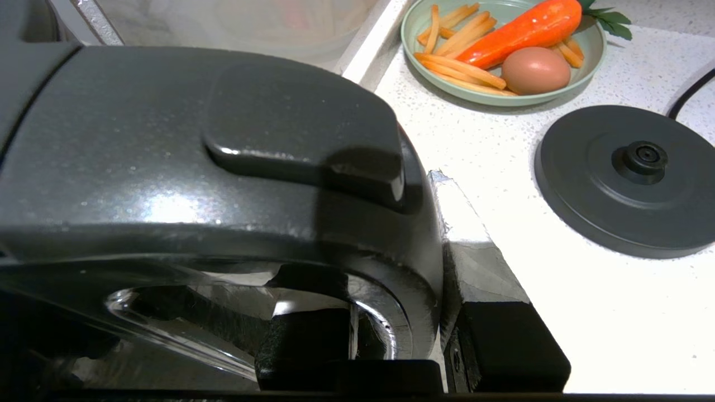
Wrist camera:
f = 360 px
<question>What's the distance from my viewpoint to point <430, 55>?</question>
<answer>about 14.0 inches</answer>
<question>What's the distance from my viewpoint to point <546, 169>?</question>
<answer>about 11.4 inches</answer>
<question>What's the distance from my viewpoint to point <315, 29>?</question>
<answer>about 15.7 inches</answer>
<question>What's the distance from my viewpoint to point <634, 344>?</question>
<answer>about 9.2 inches</answer>
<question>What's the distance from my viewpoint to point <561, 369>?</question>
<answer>about 2.6 inches</answer>
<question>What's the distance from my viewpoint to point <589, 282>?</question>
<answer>about 10.1 inches</answer>
